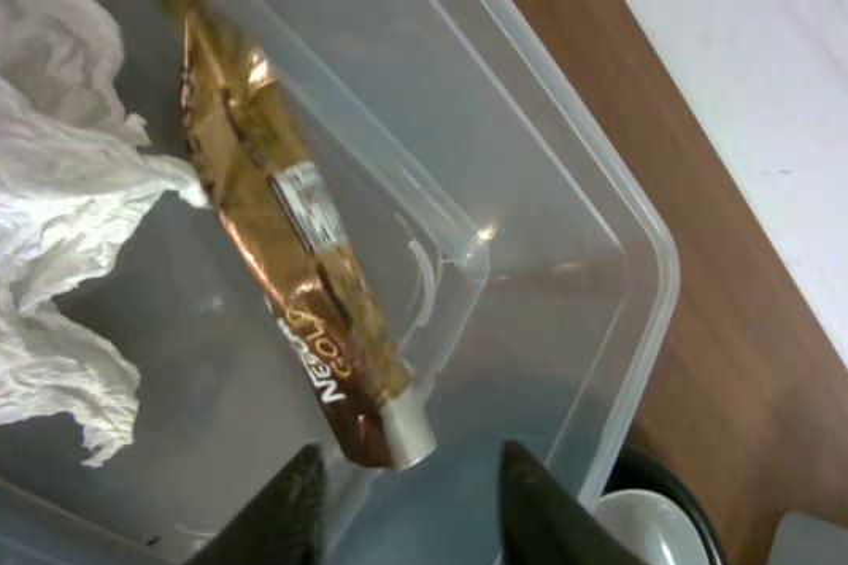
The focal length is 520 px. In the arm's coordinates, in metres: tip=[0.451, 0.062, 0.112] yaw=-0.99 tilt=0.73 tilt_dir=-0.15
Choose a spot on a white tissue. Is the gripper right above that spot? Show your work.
White tissue: at (37, 188)
Going straight down, the gripper lands at: (255, 391)
Error right in the picture ≈ -0.066 m
Error up in the picture ≈ 0.060 m
Picture right, in the arm's axes = (cos(yaw), sin(yaw)) = (cos(-0.99), sin(-0.99)) = (0.549, -0.836)
Picture up, in the arm's axes = (-sin(yaw), cos(yaw)) = (0.836, 0.549)
Move = error right * picture right + error up * picture up = -0.066 * (0.549, -0.836) + 0.060 * (0.836, 0.549) = (0.014, 0.088) m
Goal = tip + move = (0.451, 0.062) + (0.014, 0.088) = (0.465, 0.150) m
Distance to move = sqrt(0.014^2 + 0.088^2) = 0.089 m
Lined up (within 0.02 m)? 0.089 >= 0.02, so no
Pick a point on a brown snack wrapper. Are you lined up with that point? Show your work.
Brown snack wrapper: at (340, 334)
Going straight down, the gripper lands at: (255, 391)
Error right in the picture ≈ 0.018 m
Error up in the picture ≈ 0.023 m
Picture right, in the arm's axes = (cos(yaw), sin(yaw)) = (cos(-0.99), sin(-0.99)) = (0.549, -0.836)
Picture up, in the arm's axes = (-sin(yaw), cos(yaw)) = (0.836, 0.549)
Move = error right * picture right + error up * picture up = 0.018 * (0.549, -0.836) + 0.023 * (0.836, 0.549) = (0.029, -0.002) m
Goal = tip + move = (0.451, 0.062) + (0.029, -0.002) = (0.480, 0.060) m
Distance to move = sqrt(0.029^2 + (-0.002)^2) = 0.029 m
Lined up (within 0.02 m)? 0.029 >= 0.02, so no
